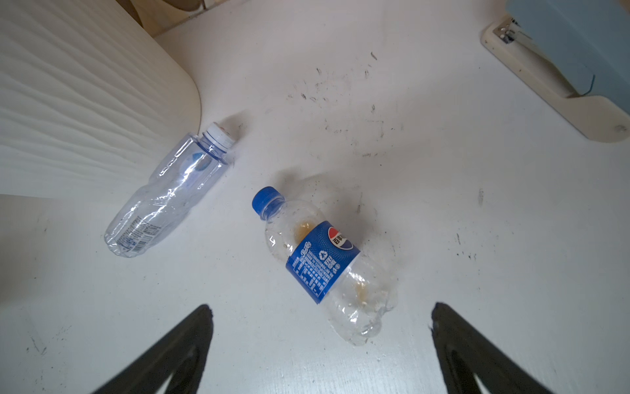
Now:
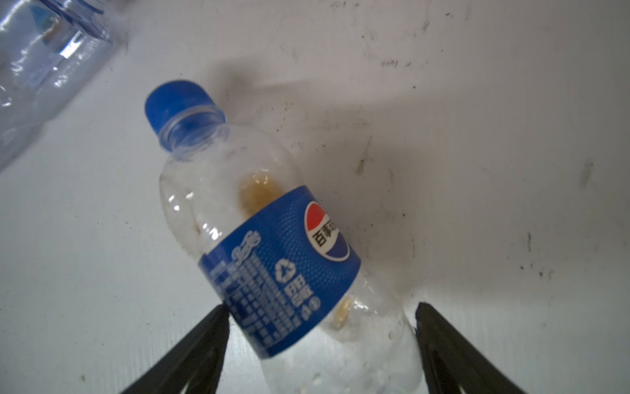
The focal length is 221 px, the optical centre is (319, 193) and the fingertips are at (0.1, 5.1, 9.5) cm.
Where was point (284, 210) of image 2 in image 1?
[319, 231]
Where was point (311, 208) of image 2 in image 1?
[331, 229]
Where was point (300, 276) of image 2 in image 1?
[329, 256]
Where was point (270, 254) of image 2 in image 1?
[316, 249]
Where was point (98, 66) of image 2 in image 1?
[219, 175]
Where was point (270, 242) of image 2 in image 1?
[315, 245]
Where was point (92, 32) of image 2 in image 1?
[220, 160]
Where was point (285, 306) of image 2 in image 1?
[325, 269]
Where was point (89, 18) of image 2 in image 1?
[219, 155]
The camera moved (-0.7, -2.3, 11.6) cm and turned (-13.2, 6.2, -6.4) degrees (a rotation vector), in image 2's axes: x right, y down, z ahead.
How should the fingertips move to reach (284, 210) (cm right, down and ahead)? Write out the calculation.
Same point in image 1: (319, 231)
Lens distortion: small, but non-square pixels can throw off triangulation
Depth ≈ 8.3 cm
Right of the camera = (x - centre x) · depth / focal length = (284 - 319) · 8.3 / 221 = -1.3 cm
Down from the camera = (y - centre y) · depth / focal length = (210 - 193) · 8.3 / 221 = 0.6 cm
Offset = (right, down, depth) - fingertips = (-1.3, 0.6, 8.3) - (0.1, 5.1, 9.5) = (-1.4, -4.5, -1.2) cm
Would closing now pinch that exact spot? no
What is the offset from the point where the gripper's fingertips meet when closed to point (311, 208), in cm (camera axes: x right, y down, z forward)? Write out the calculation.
Same point in image 1: (331, 229)
Lens distortion: small, but non-square pixels can throw off triangulation
Depth ≈ 9.0 cm
Right of the camera = (x - centre x) · depth / focal length = (311 - 319) · 9.0 / 221 = -0.3 cm
Down from the camera = (y - centre y) · depth / focal length = (208 - 193) · 9.0 / 221 = 0.6 cm
Offset = (right, down, depth) - fingertips = (-0.3, 0.6, 9.0) - (0.1, 5.1, 9.5) = (-0.4, -4.5, -0.5) cm
Would closing now pinch that exact spot? no
